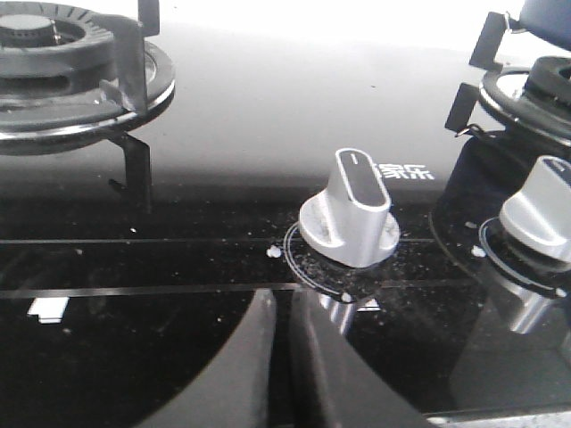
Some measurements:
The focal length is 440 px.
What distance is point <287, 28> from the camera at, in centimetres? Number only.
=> 50.0
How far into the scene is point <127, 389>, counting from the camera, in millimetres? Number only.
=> 133
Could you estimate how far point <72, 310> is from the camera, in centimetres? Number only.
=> 15.3
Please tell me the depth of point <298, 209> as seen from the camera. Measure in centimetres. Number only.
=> 21.8
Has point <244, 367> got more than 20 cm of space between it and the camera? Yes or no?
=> no
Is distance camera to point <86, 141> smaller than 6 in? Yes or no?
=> no
